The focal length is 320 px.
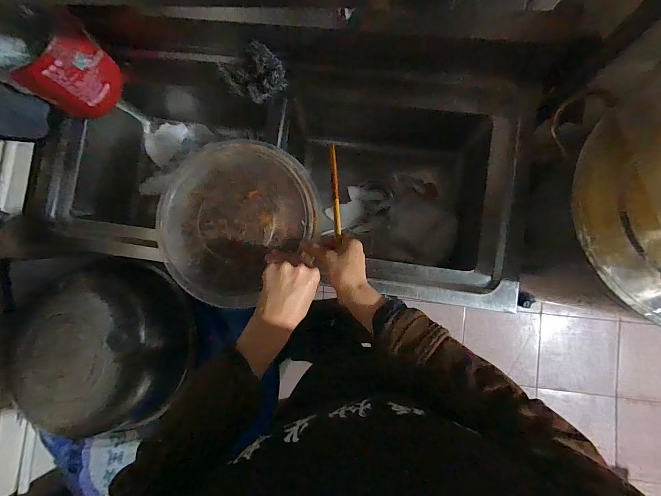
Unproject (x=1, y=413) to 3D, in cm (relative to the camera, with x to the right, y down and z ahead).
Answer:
(-73.1, 36.9, 72.2)

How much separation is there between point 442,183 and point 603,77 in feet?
1.096

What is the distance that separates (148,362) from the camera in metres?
0.640

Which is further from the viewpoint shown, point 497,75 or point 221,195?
point 497,75

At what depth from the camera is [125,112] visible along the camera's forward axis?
0.818m

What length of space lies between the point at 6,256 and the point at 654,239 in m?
1.143

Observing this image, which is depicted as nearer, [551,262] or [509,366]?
[551,262]

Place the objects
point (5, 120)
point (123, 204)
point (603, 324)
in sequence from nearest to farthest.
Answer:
point (5, 120), point (123, 204), point (603, 324)

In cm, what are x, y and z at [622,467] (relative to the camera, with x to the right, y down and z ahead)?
(121.6, 91.2, 134.9)

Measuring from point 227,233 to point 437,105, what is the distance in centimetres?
55.4

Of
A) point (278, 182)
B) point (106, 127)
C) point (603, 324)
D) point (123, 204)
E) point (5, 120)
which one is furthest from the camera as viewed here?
point (603, 324)

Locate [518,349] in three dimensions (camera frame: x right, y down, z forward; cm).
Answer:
(81.5, 44.0, 140.6)

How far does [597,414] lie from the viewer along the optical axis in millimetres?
1381

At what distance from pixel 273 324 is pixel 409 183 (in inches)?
21.66

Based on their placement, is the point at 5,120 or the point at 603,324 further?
the point at 603,324

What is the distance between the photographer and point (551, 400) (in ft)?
4.566

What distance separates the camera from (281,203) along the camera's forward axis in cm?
53.9

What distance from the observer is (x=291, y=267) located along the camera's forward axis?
17.26 inches

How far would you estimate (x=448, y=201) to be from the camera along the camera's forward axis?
2.593 ft

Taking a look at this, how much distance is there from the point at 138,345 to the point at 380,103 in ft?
2.417

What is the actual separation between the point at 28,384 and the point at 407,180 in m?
0.897

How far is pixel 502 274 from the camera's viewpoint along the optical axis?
608 mm

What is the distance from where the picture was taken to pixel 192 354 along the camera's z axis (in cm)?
70.9
